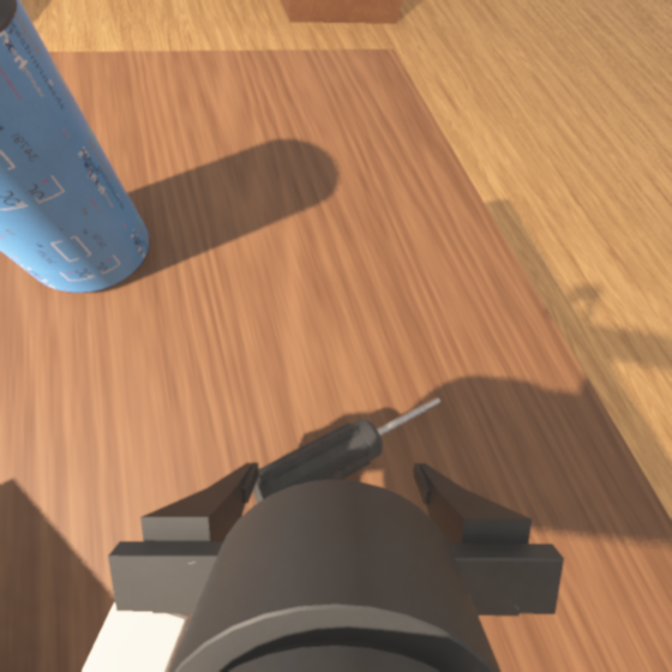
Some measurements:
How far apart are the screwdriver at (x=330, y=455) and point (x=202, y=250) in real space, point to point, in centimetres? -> around 15 centimetres
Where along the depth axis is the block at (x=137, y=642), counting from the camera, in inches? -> around 5 inches
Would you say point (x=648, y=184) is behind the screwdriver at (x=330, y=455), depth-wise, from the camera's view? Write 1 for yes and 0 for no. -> 1
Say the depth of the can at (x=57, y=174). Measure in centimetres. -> around 13 centimetres
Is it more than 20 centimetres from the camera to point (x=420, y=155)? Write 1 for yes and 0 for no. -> 1
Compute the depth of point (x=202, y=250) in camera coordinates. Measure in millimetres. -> around 213 millimetres
